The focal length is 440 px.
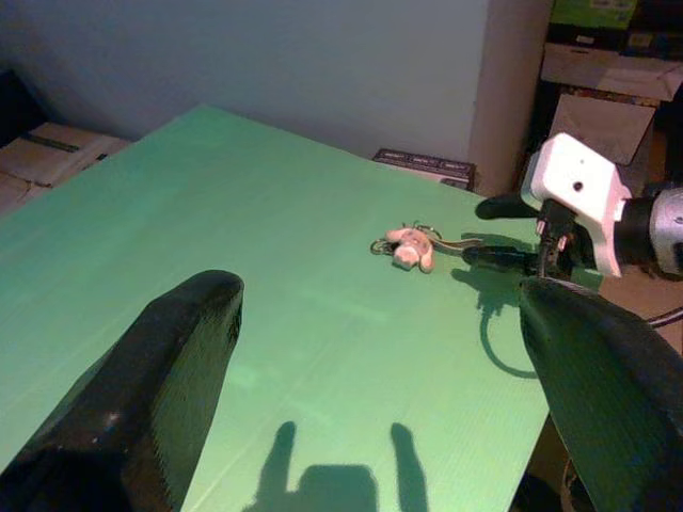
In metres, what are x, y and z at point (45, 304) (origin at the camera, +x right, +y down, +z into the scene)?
(-0.289, 0.045, 0.421)

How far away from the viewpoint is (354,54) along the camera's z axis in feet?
1.60

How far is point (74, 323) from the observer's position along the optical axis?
1.321ft

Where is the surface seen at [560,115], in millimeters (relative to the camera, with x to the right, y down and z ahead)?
(457, -299, 902)

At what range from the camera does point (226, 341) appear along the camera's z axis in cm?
9.4

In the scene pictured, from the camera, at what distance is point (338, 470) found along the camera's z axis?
0.30m

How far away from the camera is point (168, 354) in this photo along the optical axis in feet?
0.21

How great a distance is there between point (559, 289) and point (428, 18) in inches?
16.34

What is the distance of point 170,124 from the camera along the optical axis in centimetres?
63.0

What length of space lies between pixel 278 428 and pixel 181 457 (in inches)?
10.62

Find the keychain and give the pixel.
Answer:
[411,249]

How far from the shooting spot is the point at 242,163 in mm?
552

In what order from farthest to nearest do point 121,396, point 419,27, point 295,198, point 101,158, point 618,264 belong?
point 101,158, point 295,198, point 419,27, point 618,264, point 121,396

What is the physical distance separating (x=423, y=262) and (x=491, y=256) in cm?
6.1

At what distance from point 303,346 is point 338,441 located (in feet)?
0.28

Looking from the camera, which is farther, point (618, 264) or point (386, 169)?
point (386, 169)

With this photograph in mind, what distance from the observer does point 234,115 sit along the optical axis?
2.067 ft

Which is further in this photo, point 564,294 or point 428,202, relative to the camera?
point 428,202
